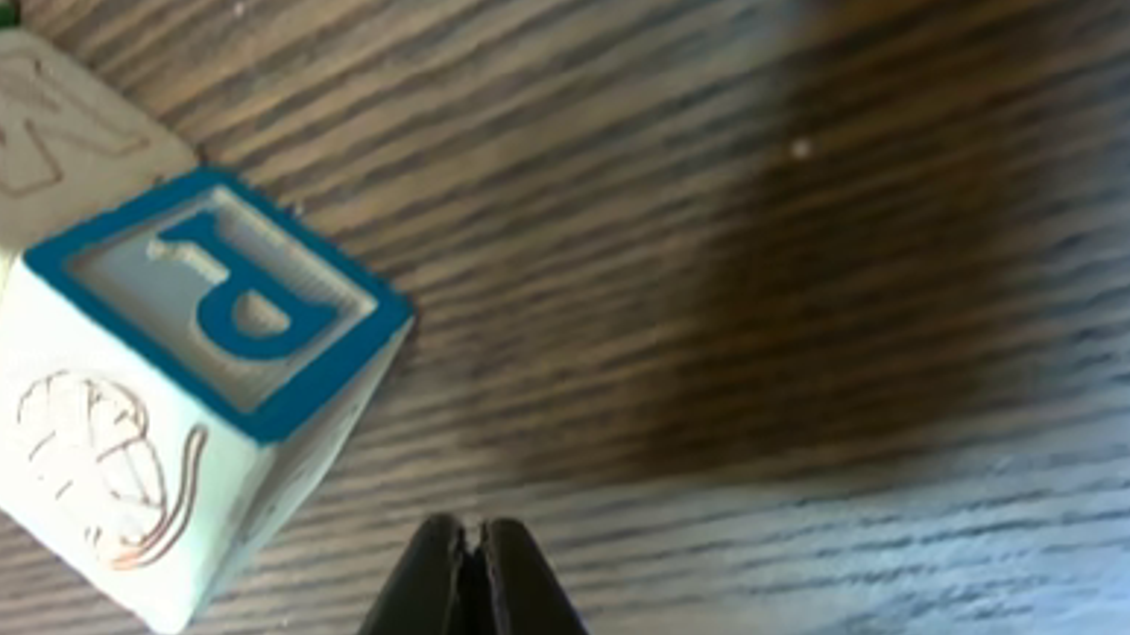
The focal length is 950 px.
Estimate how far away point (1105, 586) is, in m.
0.086
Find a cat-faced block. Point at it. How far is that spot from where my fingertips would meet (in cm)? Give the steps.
Where the fingertips would meet: at (466, 569), depth ≈ 9.5 cm
Cat-faced block: at (194, 346), depth ≈ 8.9 cm
Forward = object depth - fingertip depth = 8.9 - 9.5 = -0.6 cm
Right of the fingertips ≈ -2.5 cm
Down from the fingertips ≈ -2.3 cm
Straight-line distance = sqrt(forward^2 + right^2 + down^2) = sqrt((-0.6)^2 + (-2.5)^2 + (-2.3)^2) = 3.4 cm
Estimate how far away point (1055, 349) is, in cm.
8.1
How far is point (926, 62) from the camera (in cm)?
7.7
